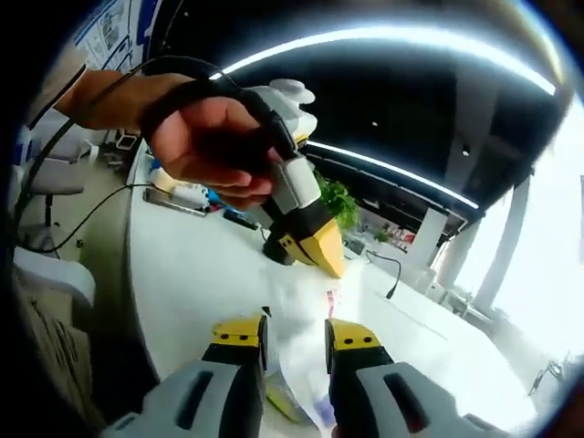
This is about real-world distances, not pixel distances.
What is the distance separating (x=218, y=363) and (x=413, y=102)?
2851 mm

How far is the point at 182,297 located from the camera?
16.4 centimetres

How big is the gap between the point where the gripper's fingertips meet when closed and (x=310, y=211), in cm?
6.5

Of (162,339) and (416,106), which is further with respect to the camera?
(416,106)

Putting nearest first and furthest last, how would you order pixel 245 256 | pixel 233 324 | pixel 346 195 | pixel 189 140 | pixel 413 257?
pixel 233 324 → pixel 189 140 → pixel 245 256 → pixel 346 195 → pixel 413 257

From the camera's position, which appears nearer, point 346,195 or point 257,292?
point 257,292

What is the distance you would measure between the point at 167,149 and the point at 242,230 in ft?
1.263

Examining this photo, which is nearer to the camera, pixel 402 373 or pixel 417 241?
pixel 402 373

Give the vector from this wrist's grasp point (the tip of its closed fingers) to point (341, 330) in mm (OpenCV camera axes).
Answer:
(8, -2, -43)

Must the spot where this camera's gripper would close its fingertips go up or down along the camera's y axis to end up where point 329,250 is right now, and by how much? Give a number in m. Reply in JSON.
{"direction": "up", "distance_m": 0.037}

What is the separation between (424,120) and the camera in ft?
6.614

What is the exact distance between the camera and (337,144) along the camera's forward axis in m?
4.158

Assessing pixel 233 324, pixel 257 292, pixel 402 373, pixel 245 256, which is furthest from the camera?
pixel 245 256

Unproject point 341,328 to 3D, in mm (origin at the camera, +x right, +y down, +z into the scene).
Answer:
(20, 53, 88)

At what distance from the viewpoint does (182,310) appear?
0.478ft

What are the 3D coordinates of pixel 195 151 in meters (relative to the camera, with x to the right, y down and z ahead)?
(-0.084, -0.058, 0.127)

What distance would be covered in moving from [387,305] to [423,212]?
16.373 feet

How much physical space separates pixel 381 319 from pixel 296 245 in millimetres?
316

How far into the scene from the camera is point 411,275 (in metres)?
1.050

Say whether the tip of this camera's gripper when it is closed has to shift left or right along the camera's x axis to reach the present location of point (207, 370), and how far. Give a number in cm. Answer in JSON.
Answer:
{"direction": "left", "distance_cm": 4.5}

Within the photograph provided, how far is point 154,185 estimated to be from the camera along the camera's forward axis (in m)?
0.388

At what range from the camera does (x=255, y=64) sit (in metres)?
2.426

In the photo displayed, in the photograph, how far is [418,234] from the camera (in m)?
4.447

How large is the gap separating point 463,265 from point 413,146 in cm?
264.9

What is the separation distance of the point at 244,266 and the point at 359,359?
0.276 metres

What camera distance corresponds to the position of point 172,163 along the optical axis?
0.124 meters

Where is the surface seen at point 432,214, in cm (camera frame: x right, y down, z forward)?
(343.4, -26.5, 431.9)
